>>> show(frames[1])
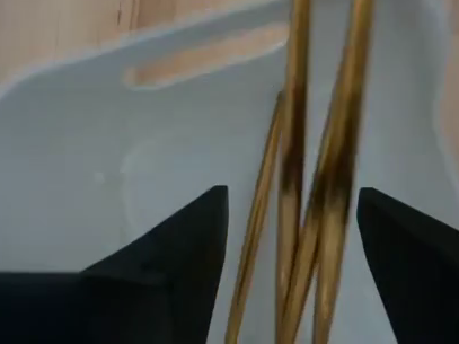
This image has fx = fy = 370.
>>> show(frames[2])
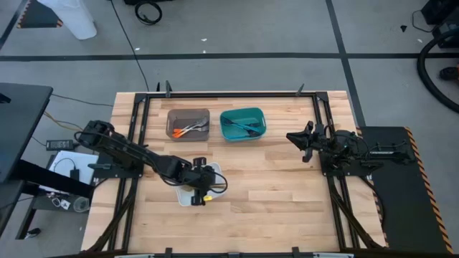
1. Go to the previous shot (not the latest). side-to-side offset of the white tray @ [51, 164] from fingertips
Approximately 114 millimetres left.
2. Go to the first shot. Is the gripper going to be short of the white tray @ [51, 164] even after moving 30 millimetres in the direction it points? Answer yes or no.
yes
